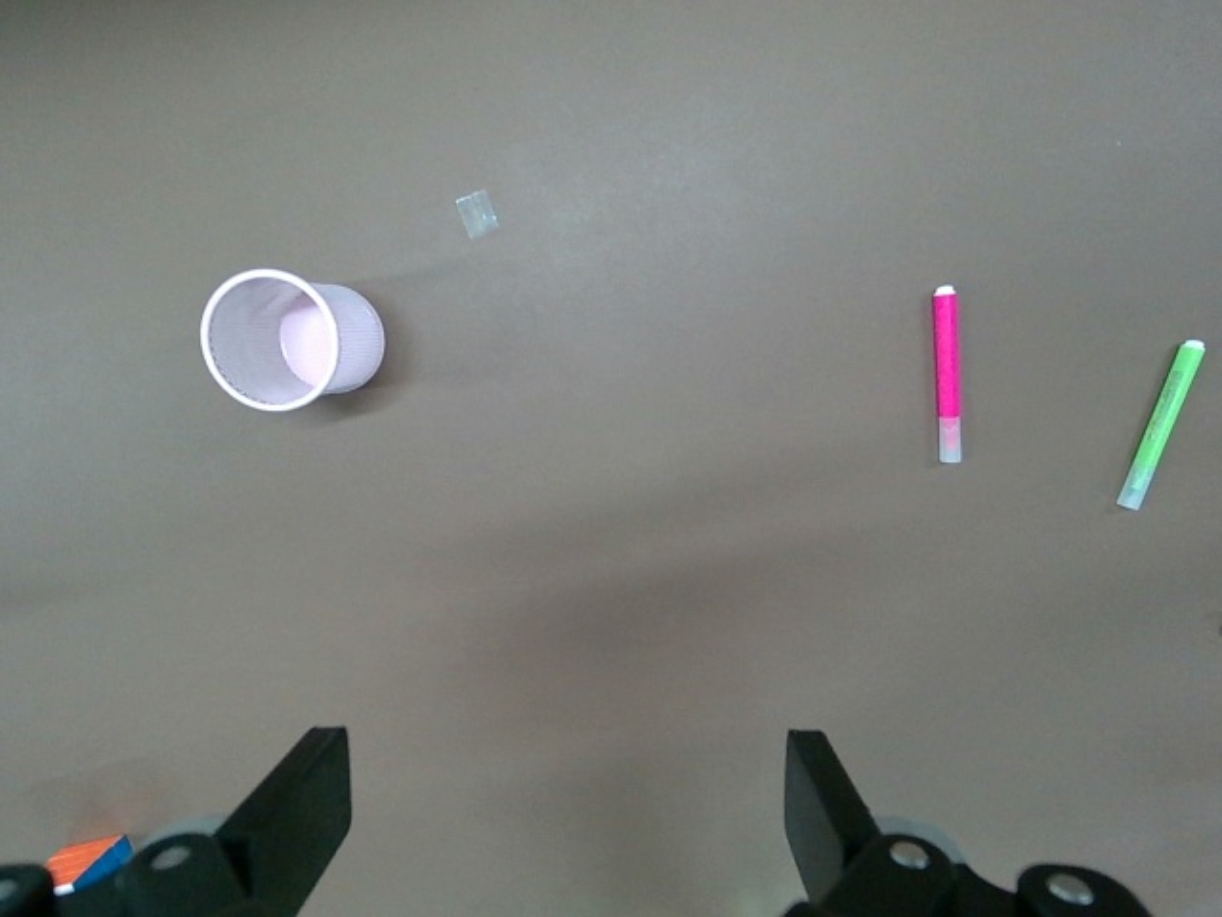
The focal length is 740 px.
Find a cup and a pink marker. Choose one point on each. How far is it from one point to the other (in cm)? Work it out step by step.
Cup: at (287, 339), depth ≈ 55.9 cm
Pink marker: at (944, 297), depth ≈ 53.5 cm
Offset across the image ≈ 48.8 cm
Depth offset = 55.9 - 53.5 = 2.4 cm
Total distance = √(offset across the image² + depth offset²) = √(48.8² + 2.4²) = 48.9 cm
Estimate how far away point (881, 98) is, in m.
0.520
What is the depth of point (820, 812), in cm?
12.1
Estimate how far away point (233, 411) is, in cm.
57.6
